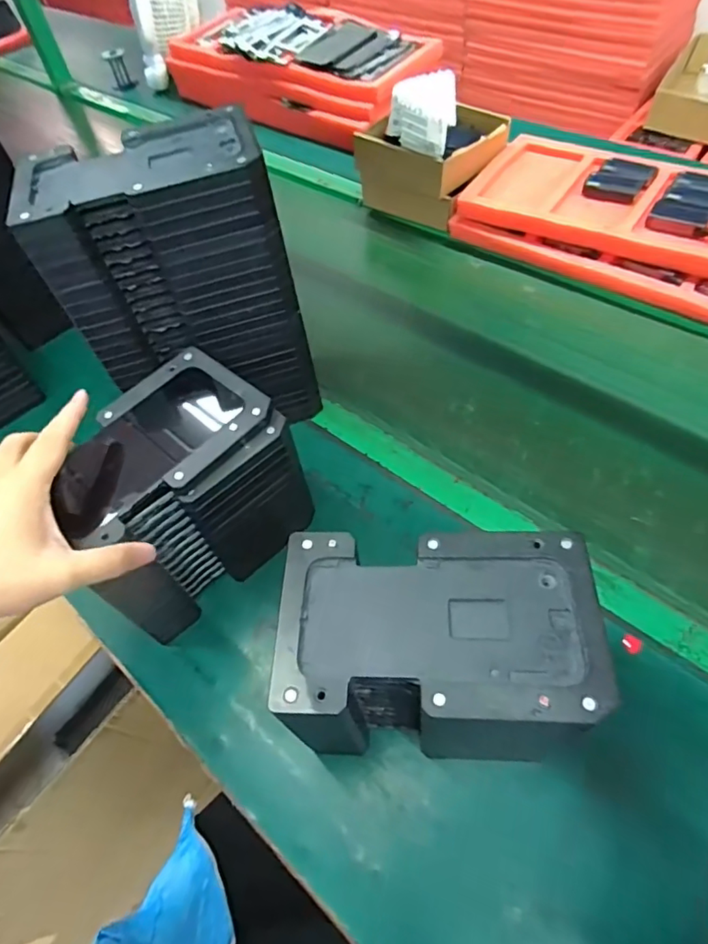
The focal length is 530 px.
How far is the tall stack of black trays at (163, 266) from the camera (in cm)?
51.6
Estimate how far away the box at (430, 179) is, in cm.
80.3
